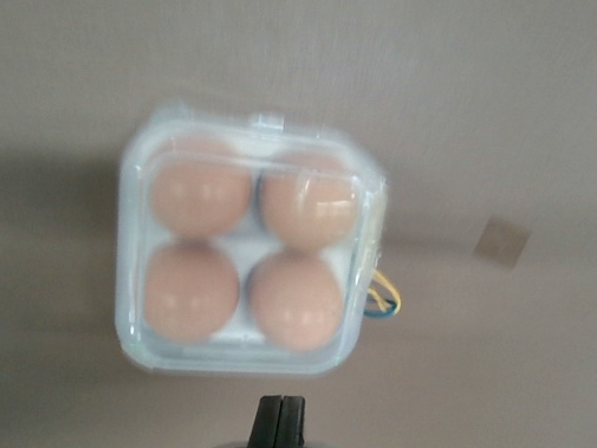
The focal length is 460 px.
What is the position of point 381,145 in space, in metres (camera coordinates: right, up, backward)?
(0.042, 0.040, -0.235)

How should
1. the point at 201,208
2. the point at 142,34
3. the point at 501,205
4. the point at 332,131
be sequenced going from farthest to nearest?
the point at 501,205
the point at 332,131
the point at 142,34
the point at 201,208

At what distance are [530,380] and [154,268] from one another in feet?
0.80

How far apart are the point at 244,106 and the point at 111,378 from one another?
0.16m

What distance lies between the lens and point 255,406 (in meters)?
0.26

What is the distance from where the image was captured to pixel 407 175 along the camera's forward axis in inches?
9.48

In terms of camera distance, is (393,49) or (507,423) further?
(507,423)

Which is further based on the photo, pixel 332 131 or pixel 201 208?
pixel 332 131

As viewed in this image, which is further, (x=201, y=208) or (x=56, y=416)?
(x=56, y=416)

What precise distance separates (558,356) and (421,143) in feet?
0.56

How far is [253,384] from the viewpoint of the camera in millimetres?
254

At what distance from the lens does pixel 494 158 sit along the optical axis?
24.7 centimetres

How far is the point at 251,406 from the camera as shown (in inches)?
10.09

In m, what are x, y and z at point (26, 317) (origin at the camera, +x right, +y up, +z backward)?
(-0.133, -0.046, -0.225)

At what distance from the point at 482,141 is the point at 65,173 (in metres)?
0.21

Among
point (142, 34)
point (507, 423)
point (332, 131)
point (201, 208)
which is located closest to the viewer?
point (201, 208)

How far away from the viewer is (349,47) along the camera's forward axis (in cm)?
22.2

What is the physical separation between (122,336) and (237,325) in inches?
1.92

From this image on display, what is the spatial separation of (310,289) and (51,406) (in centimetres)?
15.6

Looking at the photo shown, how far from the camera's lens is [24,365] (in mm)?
229

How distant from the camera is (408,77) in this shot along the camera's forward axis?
230mm

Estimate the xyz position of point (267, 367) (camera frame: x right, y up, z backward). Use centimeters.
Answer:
(-1.4, -6.4, -20.3)

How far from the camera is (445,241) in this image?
0.831ft
